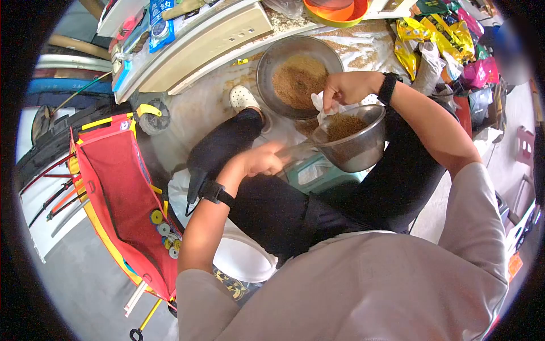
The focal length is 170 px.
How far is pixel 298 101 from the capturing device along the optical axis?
0.706 meters

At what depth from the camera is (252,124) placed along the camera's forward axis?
58.5 centimetres

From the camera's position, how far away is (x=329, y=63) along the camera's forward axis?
25.64 inches

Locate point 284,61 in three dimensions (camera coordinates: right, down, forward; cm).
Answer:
(0.9, -47.3, 68.1)

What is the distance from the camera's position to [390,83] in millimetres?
227

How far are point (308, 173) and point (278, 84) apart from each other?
0.434 meters

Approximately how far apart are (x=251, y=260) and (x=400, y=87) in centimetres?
90.3

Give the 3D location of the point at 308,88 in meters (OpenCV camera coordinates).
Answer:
(0.113, -0.333, 0.685)

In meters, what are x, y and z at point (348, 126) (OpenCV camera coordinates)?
(0.159, -0.098, 0.389)

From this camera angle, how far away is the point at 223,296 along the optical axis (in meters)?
0.205

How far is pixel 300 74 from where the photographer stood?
26.80 inches

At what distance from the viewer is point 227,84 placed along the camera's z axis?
0.758m

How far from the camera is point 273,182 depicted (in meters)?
0.449

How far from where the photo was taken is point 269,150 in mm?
346

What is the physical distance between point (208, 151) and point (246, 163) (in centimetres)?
10.2

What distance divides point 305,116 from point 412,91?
0.532 meters
